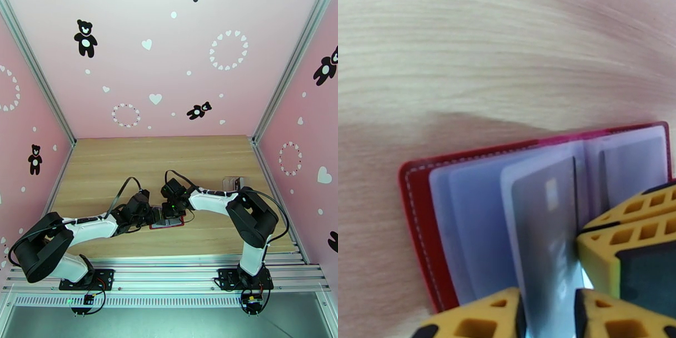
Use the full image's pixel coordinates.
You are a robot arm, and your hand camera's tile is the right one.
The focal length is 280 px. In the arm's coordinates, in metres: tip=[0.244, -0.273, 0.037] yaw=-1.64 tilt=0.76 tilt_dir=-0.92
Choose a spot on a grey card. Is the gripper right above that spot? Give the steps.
Grey card: pixel (544, 246)
Spot straight below the gripper: (537, 288)
Gap right in the picture ≈ 0.006 m
Gap up in the picture ≈ 0.015 m
Picture right, in the arm's axes = (cos(yaw), sin(yaw)) = (cos(-1.64), sin(-1.64)) = (-0.069, -0.998)
Picture up, in the arm's axes = (-sin(yaw), cos(yaw)) = (0.998, -0.069)
Move = gap right × picture right + gap up × picture up = 0.006 × (-0.069, -0.998) + 0.015 × (0.998, -0.069) = (0.015, -0.007) m
Goal = tip + move = (0.244, -0.273) + (0.015, -0.007) = (0.259, -0.280) m
Length of the move = √(0.015² + (-0.007)²) = 0.017 m
Lined up (within 0.02 m)? 0.017 < 0.02, so yes
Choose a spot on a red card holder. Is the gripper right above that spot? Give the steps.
Red card holder: pixel (418, 220)
Spot straight below the gripper: (537, 288)
Gap right in the picture ≈ -0.039 m
Gap up in the picture ≈ 0.028 m
Picture right, in the arm's axes = (cos(yaw), sin(yaw)) = (cos(-1.64), sin(-1.64)) = (-0.069, -0.998)
Picture up, in the arm's axes = (-sin(yaw), cos(yaw)) = (0.998, -0.069)
Move = gap right × picture right + gap up × picture up = -0.039 × (-0.069, -0.998) + 0.028 × (0.998, -0.069) = (0.031, 0.037) m
Goal = tip + move = (0.244, -0.273) + (0.031, 0.037) = (0.275, -0.236) m
Length of the move = √(0.031² + 0.037²) = 0.048 m
Lined up (within 0.02 m)? 0.048 ≥ 0.02, so no
